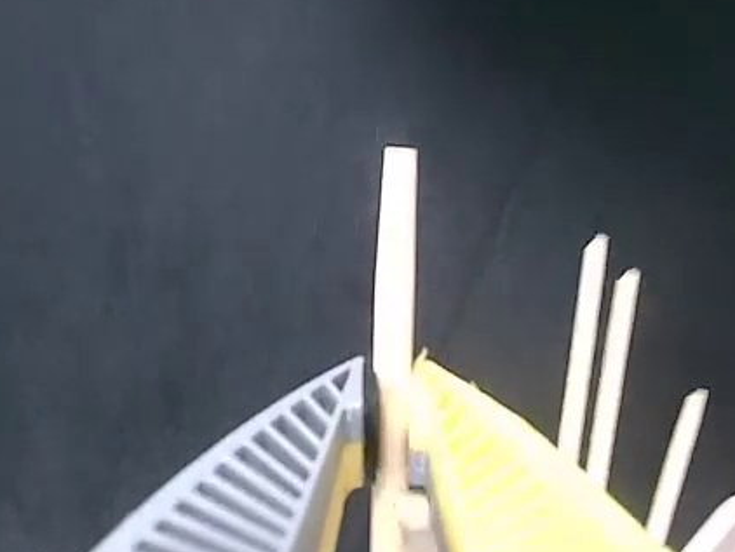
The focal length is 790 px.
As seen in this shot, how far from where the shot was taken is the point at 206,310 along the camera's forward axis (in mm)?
284

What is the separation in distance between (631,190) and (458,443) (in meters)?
0.206

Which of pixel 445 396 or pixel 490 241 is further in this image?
pixel 490 241

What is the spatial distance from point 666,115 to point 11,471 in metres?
0.267

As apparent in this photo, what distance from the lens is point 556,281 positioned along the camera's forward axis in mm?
287

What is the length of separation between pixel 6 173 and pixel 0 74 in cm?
3.9

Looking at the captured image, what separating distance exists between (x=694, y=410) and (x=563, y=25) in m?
0.156

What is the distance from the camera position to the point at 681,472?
27.3 centimetres

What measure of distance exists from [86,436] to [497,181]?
0.556 ft

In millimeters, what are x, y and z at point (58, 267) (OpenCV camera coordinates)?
(-108, -3, 286)

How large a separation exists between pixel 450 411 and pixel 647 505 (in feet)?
0.581

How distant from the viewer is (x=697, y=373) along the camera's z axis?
0.281 metres

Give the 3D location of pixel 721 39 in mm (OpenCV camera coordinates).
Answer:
(142, -95, 307)

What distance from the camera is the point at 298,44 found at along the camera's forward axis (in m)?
0.304

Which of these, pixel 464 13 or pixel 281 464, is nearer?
pixel 281 464

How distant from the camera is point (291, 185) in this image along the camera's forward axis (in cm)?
29.3

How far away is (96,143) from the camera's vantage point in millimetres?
295

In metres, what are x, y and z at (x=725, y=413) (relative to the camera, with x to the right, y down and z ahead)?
(0.128, 0.049, 0.278)

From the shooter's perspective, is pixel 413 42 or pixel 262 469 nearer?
pixel 262 469

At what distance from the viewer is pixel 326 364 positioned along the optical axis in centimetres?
28.0

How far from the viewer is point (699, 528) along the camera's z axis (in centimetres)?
26.9
